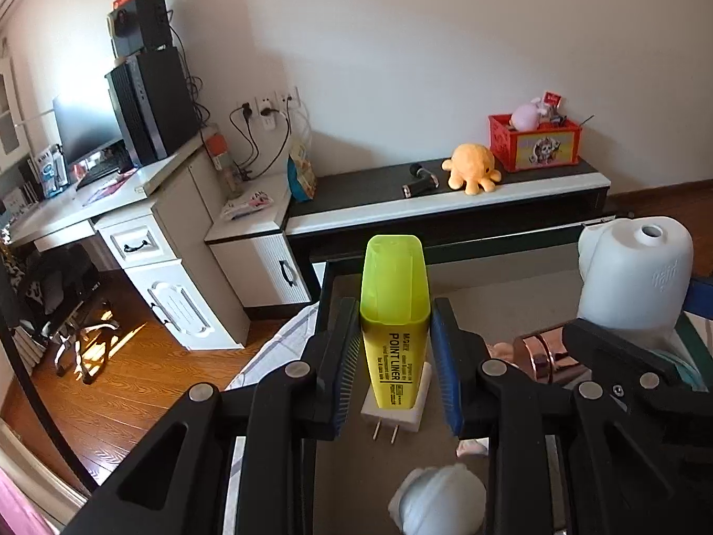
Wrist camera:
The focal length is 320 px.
In reality, the yellow highlighter is 0.9 inches wide.
